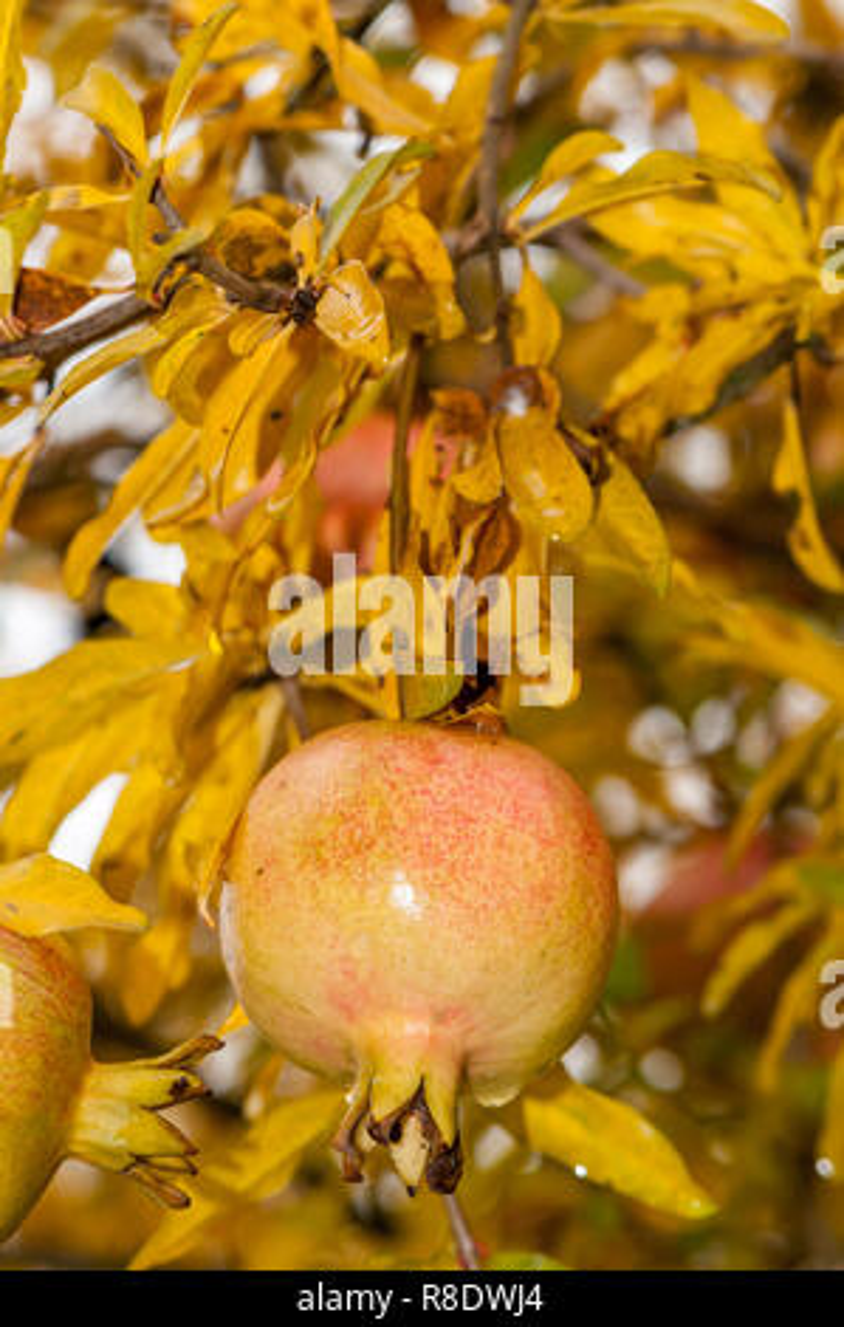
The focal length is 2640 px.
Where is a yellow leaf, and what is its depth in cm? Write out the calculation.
Pixel: (650, 184)
Endpoints: (523, 232), (757, 170)
Size in pixels = sqrt((757 - 523)**2 + (232 - 170)**2) = 242 px
Physical size ~ 5.6 cm
Distance from the camera = focal length * physical size / size in pixels = 2640 * 5.6 / 242 = 61.1 cm
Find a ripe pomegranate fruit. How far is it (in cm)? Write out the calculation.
Pixel: (419, 927)
Endpoints: (407, 724), (430, 1187)
Size in pixels = sqrt((430 - 407)**2 + (1187 - 724)**2) = 464 px
Physical size ~ 9.9 cm
Distance from the camera = focal length * physical size / size in pixels = 2640 * 9.9 / 464 = 56.3 cm
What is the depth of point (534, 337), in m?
0.667
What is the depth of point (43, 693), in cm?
65.8
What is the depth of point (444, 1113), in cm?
56.4
